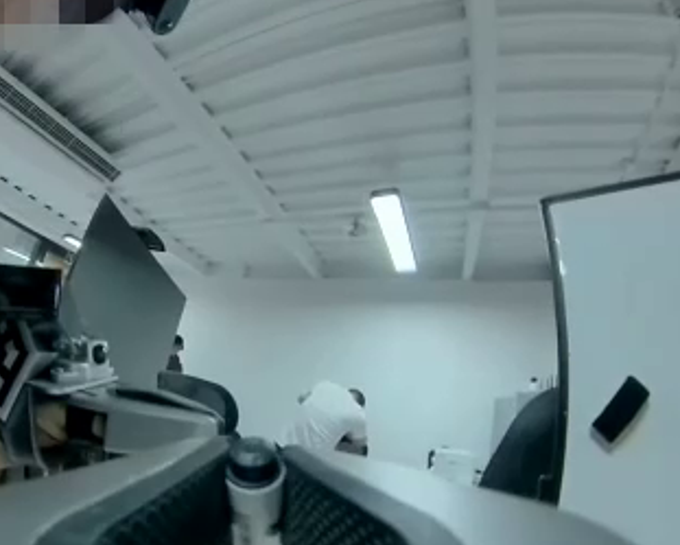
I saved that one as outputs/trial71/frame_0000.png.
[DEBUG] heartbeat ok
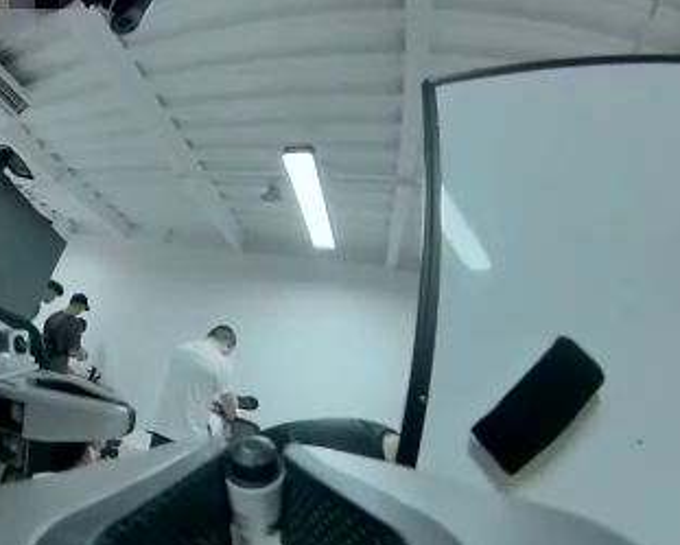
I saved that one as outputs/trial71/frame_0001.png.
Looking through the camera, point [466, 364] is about 0.3 meters away.
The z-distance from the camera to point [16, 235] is 1.0 meters.
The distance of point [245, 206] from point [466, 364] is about 3.3 meters.
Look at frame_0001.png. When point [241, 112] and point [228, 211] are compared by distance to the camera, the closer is point [241, 112].
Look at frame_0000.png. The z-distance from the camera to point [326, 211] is 3.2 meters.
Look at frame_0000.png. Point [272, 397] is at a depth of 3.7 meters.
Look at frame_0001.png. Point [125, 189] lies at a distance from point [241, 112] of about 2.1 meters.
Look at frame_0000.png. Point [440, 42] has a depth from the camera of 1.6 meters.
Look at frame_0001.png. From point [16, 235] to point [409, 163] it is 2.3 meters.
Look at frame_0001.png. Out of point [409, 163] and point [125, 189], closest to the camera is point [409, 163].
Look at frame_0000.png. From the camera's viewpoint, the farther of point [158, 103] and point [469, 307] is point [469, 307].
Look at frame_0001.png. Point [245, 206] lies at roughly 3.3 meters from the camera.
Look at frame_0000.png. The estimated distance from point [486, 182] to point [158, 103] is 2.3 meters.
